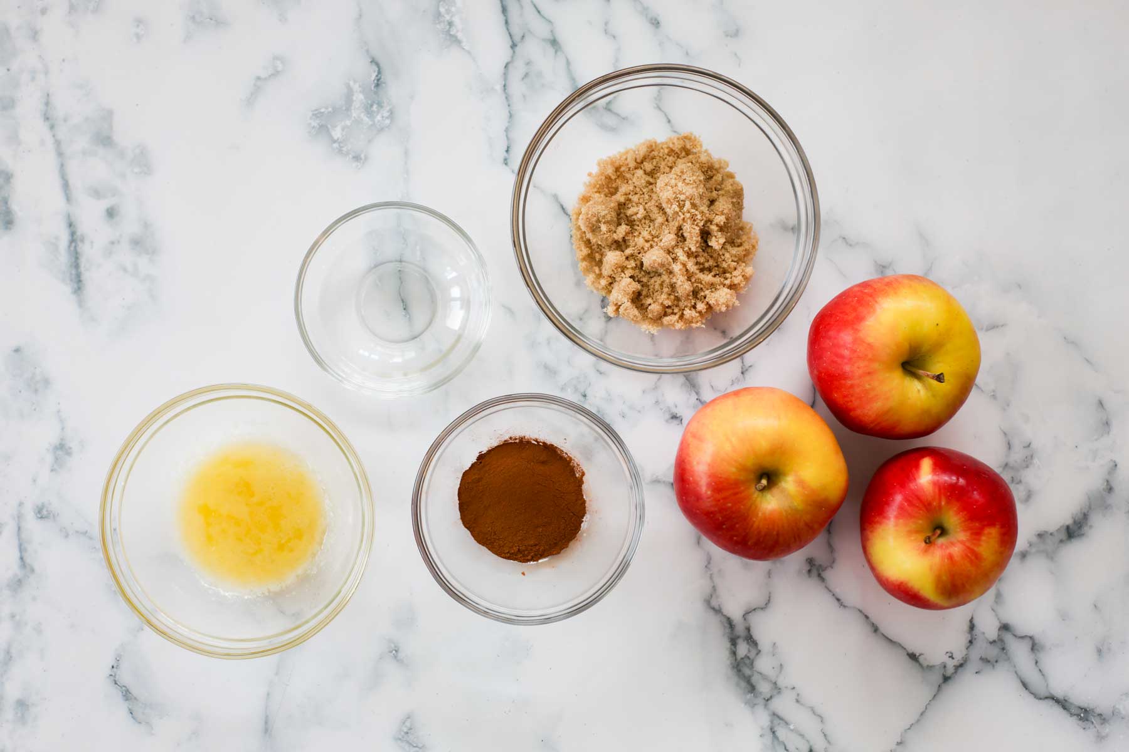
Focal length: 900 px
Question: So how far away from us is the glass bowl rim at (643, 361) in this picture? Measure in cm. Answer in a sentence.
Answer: The glass bowl rim at (643, 361) has a depth from the camera of 40.9 cm.

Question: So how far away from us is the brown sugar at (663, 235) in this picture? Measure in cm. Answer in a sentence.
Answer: The brown sugar at (663, 235) has a depth from the camera of 37.8 cm.

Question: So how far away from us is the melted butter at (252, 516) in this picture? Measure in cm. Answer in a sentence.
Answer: The melted butter at (252, 516) has a depth from the camera of 41.3 cm.

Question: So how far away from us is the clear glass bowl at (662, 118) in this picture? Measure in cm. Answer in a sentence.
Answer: The clear glass bowl at (662, 118) has a depth from the camera of 41.3 cm.

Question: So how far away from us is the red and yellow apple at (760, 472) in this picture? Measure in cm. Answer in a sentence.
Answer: The red and yellow apple at (760, 472) has a depth from the camera of 36.5 cm.

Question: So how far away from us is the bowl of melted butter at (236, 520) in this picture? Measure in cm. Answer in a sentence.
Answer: The bowl of melted butter at (236, 520) has a depth from the camera of 41.3 cm.

